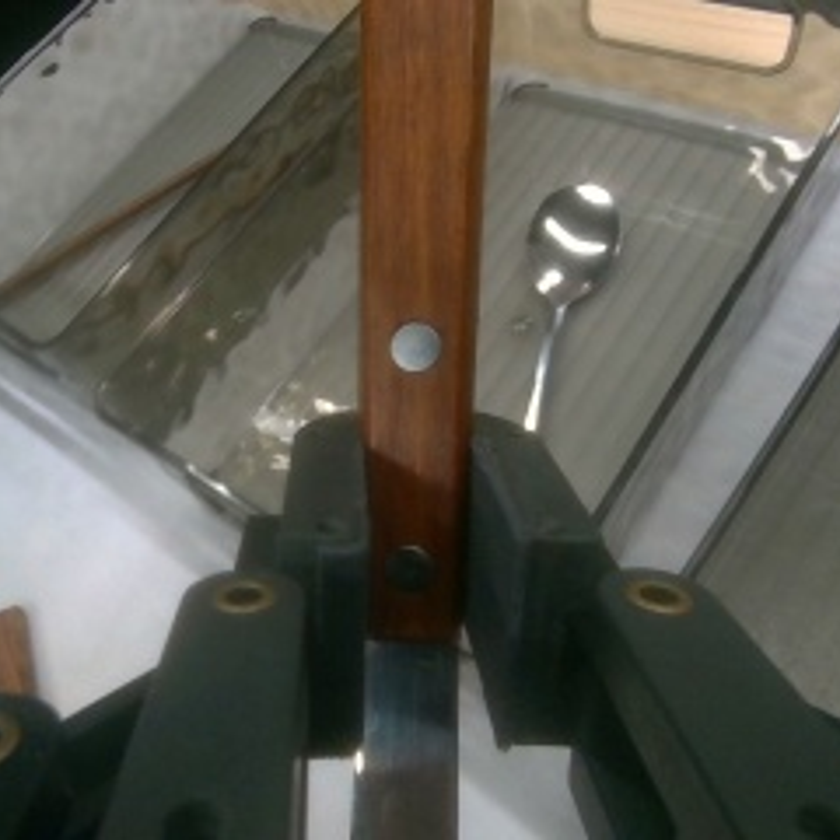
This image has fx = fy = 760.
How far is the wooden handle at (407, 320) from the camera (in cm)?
8.1
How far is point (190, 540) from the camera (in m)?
0.300
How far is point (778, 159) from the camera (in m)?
0.311
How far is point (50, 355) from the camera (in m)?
0.267
